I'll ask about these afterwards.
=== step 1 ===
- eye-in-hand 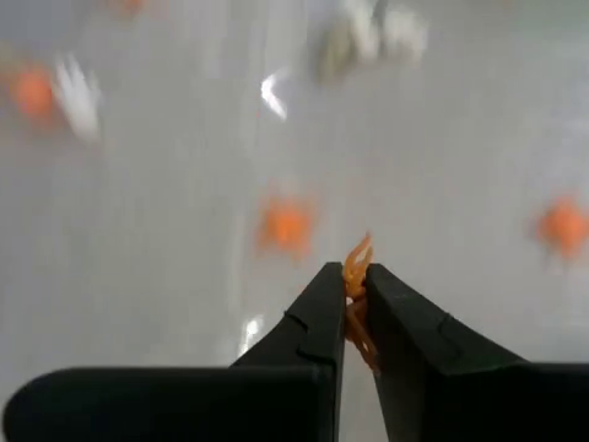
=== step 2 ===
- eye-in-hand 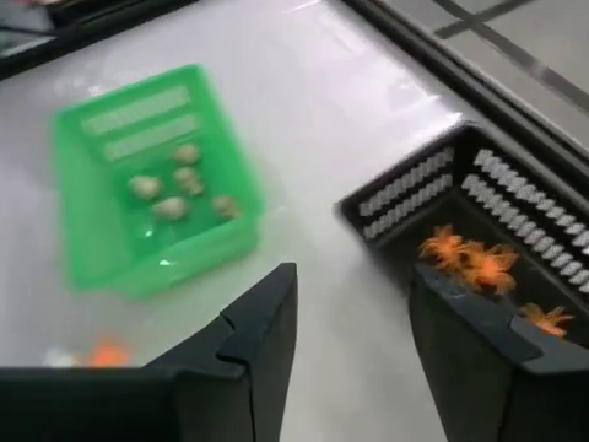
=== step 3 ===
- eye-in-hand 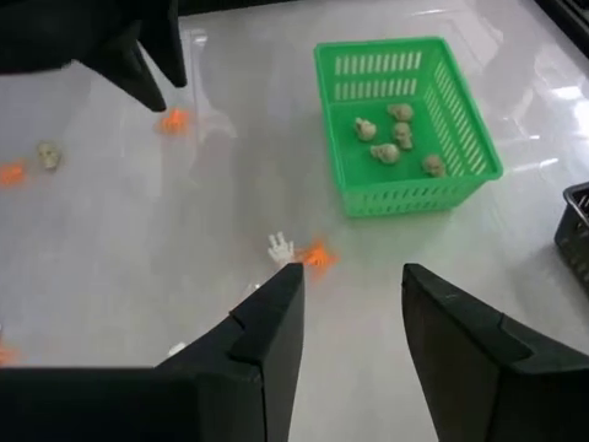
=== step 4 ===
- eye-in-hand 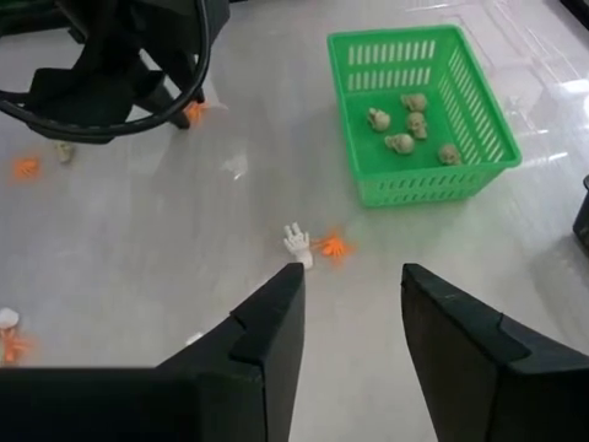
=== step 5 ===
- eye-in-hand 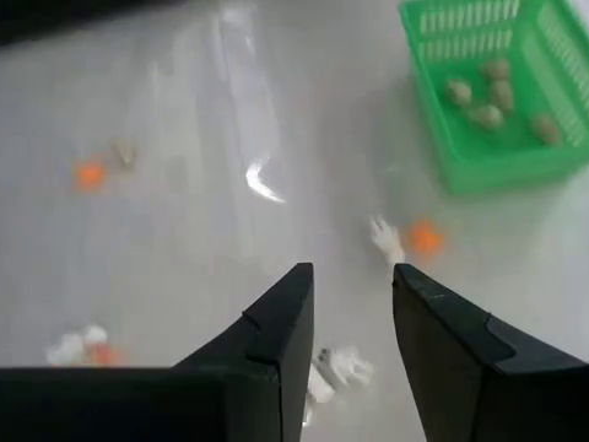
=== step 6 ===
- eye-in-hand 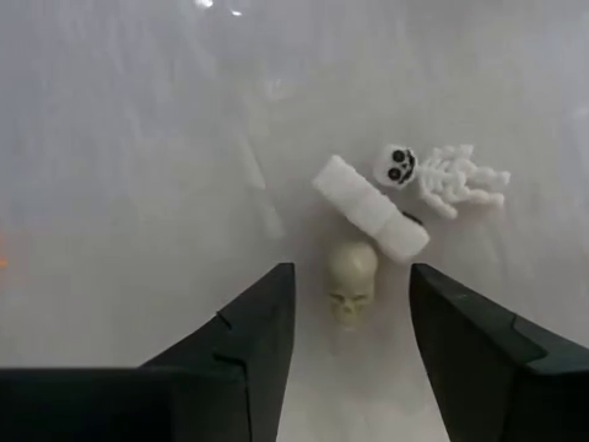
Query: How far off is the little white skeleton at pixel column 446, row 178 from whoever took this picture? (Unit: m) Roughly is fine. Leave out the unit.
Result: 0.10
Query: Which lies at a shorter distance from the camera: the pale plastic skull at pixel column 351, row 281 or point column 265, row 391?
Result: point column 265, row 391
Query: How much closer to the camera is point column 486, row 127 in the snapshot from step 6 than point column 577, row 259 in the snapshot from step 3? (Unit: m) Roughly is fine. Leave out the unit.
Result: 0.15
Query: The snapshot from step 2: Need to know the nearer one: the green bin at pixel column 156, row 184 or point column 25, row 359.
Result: point column 25, row 359
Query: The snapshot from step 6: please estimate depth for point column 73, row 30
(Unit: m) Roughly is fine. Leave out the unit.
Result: 0.13
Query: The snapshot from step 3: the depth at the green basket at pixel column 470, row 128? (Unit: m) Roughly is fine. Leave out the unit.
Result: 0.28
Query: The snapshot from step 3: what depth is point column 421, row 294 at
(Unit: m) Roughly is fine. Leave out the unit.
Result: 0.09
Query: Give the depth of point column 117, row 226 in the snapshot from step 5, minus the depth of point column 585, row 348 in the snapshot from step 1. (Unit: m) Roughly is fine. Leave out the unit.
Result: 0.15
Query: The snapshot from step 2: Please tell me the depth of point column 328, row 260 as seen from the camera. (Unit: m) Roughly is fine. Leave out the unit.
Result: 0.27
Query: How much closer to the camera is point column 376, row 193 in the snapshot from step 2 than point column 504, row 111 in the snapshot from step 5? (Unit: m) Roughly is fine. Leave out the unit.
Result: 0.05
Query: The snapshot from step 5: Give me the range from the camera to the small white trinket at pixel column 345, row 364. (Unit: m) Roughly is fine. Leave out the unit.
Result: 0.22
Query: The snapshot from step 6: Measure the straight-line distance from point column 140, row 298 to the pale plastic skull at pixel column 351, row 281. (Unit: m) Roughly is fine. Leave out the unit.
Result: 0.06
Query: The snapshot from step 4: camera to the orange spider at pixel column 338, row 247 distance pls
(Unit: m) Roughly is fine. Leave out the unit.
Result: 0.28
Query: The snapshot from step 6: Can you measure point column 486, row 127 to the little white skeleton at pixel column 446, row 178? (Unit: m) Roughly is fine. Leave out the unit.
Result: 0.02
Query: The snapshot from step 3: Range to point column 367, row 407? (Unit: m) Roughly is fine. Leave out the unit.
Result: 0.24
